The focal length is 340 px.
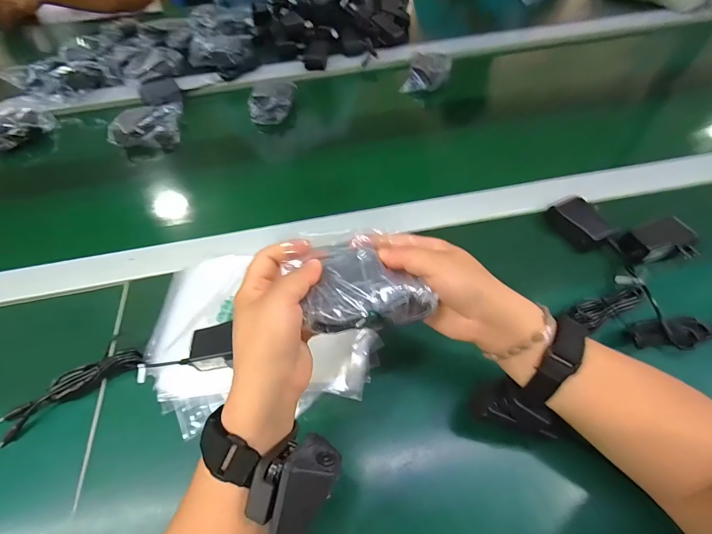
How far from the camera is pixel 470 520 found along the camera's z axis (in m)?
0.312

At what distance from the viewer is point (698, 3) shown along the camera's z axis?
762mm

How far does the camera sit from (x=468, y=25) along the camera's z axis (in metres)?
1.006

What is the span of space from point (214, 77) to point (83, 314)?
0.509 m

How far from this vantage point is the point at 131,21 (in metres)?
0.847

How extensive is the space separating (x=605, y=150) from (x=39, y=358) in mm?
1736

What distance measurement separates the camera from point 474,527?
30.8 cm

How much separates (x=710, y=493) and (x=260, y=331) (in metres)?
0.315

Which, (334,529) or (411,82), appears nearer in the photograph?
(334,529)

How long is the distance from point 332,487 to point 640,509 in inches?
9.86

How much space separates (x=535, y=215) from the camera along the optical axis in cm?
46.0

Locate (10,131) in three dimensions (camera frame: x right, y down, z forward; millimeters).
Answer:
(-623, -243, 620)

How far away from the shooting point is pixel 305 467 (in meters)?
0.194

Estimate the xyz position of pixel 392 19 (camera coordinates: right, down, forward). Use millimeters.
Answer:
(81, -542, 756)

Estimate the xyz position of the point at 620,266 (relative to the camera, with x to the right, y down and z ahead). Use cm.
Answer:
(30.7, -0.1, 40.1)

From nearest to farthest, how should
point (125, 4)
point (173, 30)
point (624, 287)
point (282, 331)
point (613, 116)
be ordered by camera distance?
point (282, 331) → point (624, 287) → point (173, 30) → point (125, 4) → point (613, 116)

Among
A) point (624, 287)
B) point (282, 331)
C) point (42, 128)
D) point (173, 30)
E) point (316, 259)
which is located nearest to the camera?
point (282, 331)

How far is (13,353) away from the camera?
43.6 centimetres

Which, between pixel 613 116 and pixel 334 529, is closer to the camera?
pixel 334 529

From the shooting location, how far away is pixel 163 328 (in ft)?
1.279

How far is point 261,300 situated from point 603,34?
128.0cm

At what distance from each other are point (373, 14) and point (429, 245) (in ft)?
2.394

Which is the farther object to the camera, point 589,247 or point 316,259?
point 589,247
